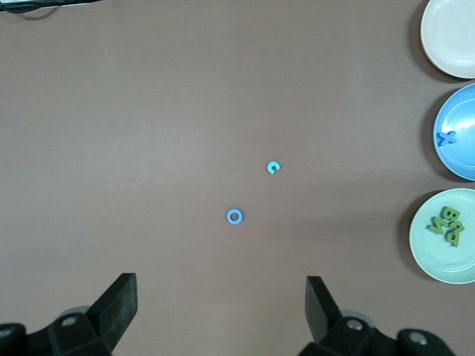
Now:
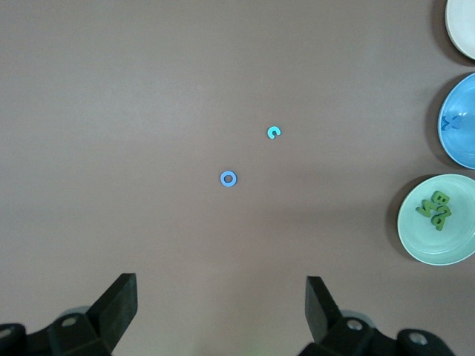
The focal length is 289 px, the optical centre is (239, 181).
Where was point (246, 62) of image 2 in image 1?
[240, 105]
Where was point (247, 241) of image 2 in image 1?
[260, 276]
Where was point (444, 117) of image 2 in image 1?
[438, 134]
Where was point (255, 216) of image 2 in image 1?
[265, 251]
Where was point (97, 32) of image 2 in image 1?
[102, 95]
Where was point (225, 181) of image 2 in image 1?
[232, 219]
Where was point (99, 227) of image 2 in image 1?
[115, 276]
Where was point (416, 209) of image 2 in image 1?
[427, 227]
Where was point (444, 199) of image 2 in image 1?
[454, 214]
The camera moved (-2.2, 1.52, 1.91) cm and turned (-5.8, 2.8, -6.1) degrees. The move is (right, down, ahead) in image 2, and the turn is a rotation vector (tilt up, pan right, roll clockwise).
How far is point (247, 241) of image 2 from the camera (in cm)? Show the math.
Same point in image 1: (260, 276)
Lens distortion: small
With the camera's turn undone = (260, 276) rotated by (5.8, -2.8, 6.1) degrees = (237, 245)
Disparity in x = 237 − 247 = -10 px
Pixels from centre = 237 − 239 = -2 px
Depth = (focal length × move right − pixels from centre × move ahead) ÷ disparity = (289 × (-2.2) − (-2) × 1.91) ÷ (-10) = (-635.8 − (-3.82)) ÷ (-10) = -631.98 ÷ (-10) = 63.2 cm
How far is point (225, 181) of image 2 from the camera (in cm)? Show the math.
Same point in image 1: (232, 219)
Lens distortion: small
With the camera's turn undone = (232, 219) rotated by (5.8, -2.8, 6.1) degrees = (216, 188)
Disparity in x = 216 − 225 = -9 px, too small to triangulate
Depth ≈ 60.3 cm
